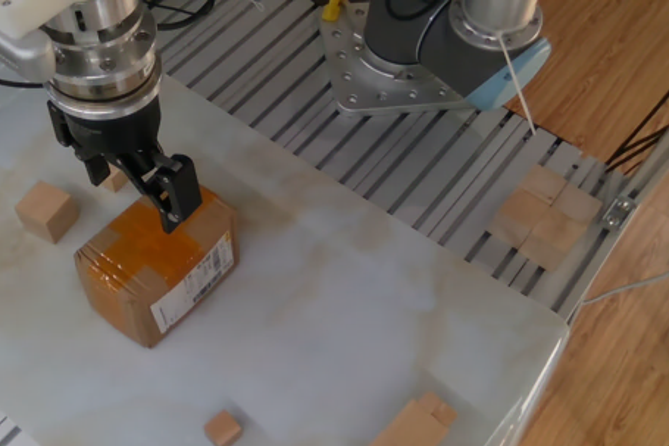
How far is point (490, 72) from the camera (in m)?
0.86
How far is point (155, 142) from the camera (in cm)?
54.8
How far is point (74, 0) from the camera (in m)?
0.41
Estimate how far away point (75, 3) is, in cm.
41.9
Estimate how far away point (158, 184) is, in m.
0.58
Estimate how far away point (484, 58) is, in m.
0.84
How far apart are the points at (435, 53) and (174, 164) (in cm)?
51.2
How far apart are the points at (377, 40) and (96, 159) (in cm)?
52.3
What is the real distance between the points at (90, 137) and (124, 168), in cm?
4.9
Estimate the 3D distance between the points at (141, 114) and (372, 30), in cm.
57.3
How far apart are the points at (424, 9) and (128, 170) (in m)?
0.54
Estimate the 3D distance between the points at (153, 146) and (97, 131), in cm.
5.4
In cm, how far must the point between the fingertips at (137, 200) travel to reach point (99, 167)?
4.8
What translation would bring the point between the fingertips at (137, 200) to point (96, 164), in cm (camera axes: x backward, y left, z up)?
1.0, 3.7, 3.4
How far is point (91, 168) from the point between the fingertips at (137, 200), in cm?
5.1
